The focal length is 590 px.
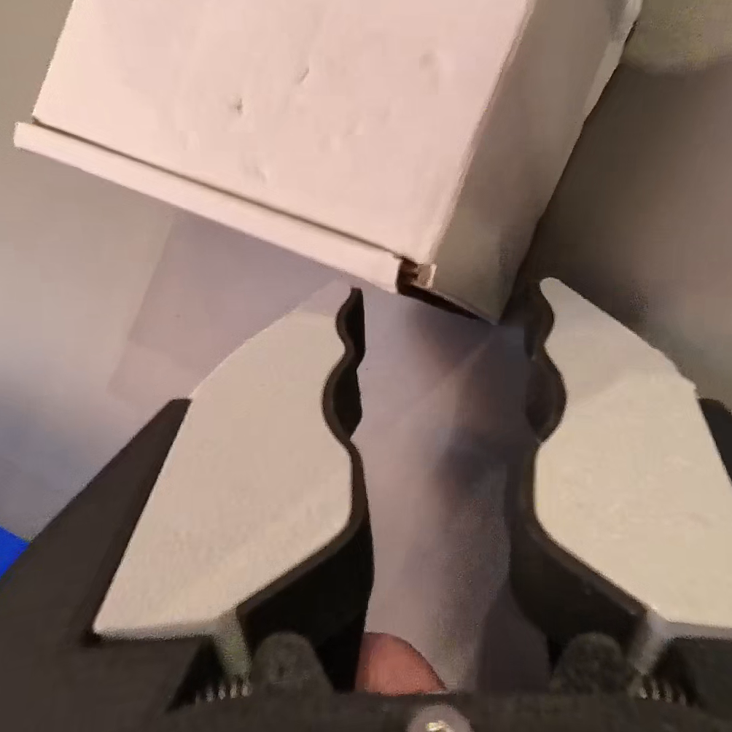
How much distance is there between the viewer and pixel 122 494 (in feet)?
0.269

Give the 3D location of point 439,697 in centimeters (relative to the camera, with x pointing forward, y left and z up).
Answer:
(5.3, -0.7, -2.9)

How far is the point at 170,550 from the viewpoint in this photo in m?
0.074

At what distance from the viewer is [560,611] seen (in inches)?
2.74

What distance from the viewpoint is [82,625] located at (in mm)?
68

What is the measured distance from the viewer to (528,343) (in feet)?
0.394

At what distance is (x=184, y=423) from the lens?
92mm

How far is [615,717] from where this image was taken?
50 millimetres

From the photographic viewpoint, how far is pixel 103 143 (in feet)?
0.421

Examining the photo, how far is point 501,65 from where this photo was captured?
0.305 feet
